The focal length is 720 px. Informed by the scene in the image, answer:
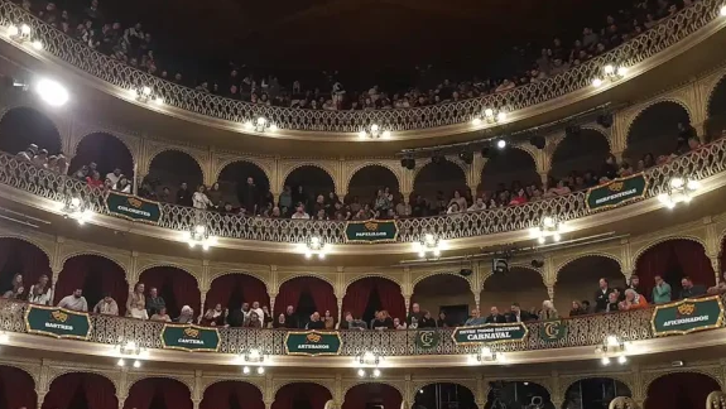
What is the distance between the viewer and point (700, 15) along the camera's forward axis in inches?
642

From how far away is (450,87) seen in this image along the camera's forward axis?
77.7 feet

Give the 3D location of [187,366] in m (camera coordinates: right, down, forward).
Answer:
(-4.92, 4.55, 19.97)

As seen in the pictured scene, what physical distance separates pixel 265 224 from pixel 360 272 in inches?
136

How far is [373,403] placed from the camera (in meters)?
22.5

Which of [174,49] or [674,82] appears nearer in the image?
[674,82]

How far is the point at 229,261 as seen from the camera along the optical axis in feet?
70.9

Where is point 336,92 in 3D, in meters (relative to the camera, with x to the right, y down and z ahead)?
(-0.87, -3.63, 23.36)

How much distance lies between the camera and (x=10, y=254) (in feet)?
59.6

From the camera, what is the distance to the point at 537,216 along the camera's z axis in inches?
763

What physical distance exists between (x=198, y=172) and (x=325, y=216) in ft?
15.4

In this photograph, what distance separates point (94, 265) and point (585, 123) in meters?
14.3

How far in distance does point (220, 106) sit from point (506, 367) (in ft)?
36.5

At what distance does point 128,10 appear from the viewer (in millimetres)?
22862

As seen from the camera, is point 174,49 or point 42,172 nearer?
point 42,172

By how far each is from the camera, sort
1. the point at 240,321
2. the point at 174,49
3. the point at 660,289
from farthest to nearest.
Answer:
the point at 174,49 → the point at 240,321 → the point at 660,289

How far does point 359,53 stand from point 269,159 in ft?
17.7

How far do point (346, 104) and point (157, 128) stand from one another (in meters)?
6.76

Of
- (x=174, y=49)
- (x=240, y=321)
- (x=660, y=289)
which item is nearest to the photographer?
(x=660, y=289)

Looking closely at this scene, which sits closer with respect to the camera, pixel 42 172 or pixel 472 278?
pixel 42 172

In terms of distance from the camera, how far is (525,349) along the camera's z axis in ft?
60.8

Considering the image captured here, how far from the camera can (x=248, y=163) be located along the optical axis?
23247mm

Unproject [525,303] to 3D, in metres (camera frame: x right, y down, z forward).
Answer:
(5.00, 3.05, 22.44)
